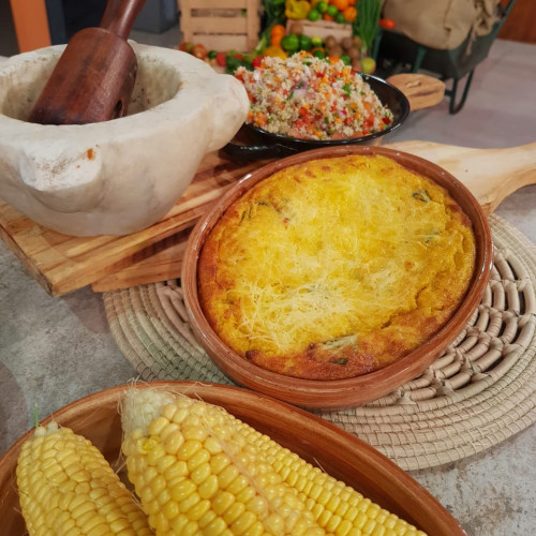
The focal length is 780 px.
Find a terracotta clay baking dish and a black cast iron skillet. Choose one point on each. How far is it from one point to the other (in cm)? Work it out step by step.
Terracotta clay baking dish: at (355, 384), depth: about 65.8 cm
Black cast iron skillet: at (298, 145), depth: about 88.9 cm
Offset across the image: about 24.3 cm
Depth offset = 88.9 - 65.8 = 23.1 cm
Straight-line distance = sqrt(offset across the image^2 + depth offset^2) = sqrt(24.3^2 + 23.1^2) = 33.5 cm
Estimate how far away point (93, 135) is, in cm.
69.3
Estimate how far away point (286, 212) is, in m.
0.781
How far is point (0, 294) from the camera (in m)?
0.847
